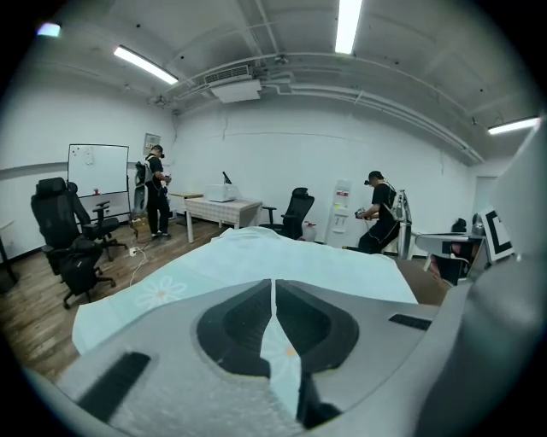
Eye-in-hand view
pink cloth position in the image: No pink cloth in view.
